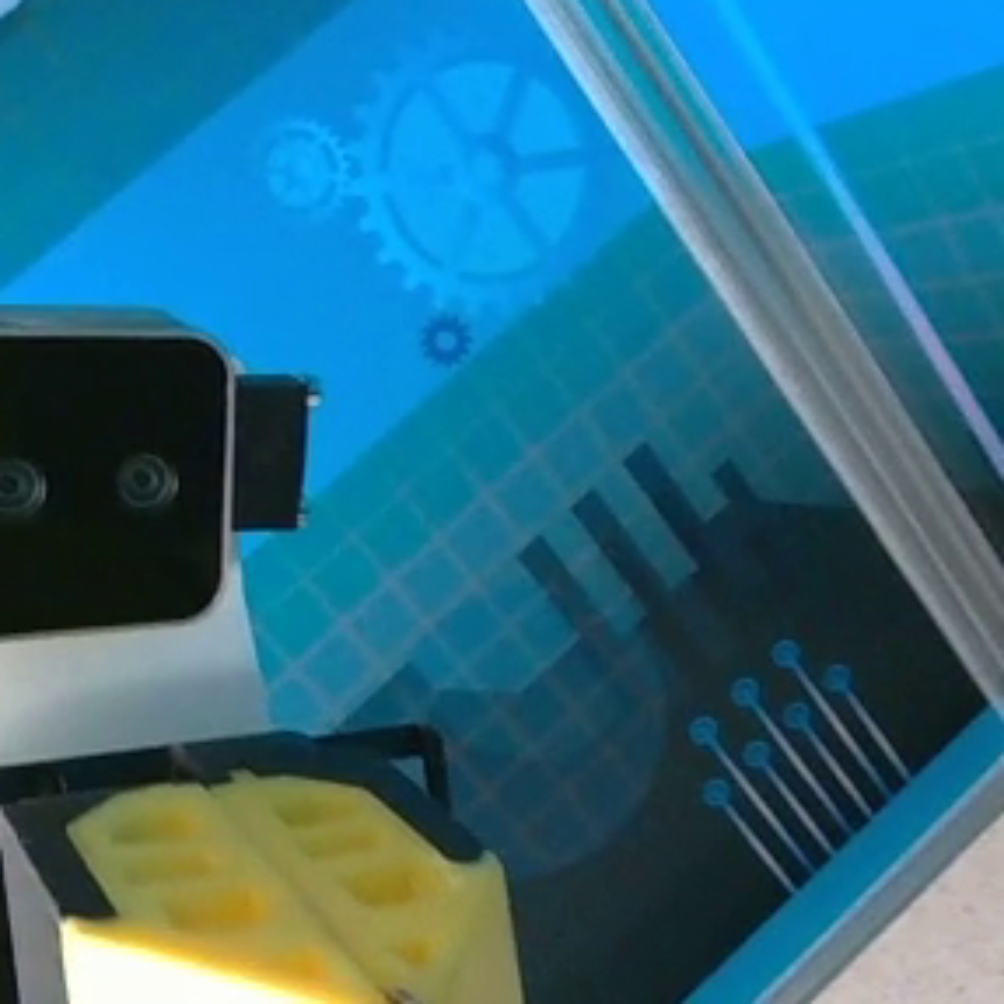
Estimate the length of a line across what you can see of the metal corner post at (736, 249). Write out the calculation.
True size ≈ 5.4 cm
Endpoints: (704, 271), (786, 216)
Size in pixels = √((786 - 704)² + (271 - 216)²) = 99 px
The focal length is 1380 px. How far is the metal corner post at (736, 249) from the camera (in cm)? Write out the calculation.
Depth = focal length · true size / size in pixels = 1380 · 5.4 / 99 = 75.3 cm
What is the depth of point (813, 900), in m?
0.90
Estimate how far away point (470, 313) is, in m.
0.78
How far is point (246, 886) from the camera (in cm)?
14.8
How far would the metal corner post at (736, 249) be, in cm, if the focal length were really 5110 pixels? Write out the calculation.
Depth = focal length · true size / size in pixels = 5110 · 5.4 / 99 = 278.7 cm
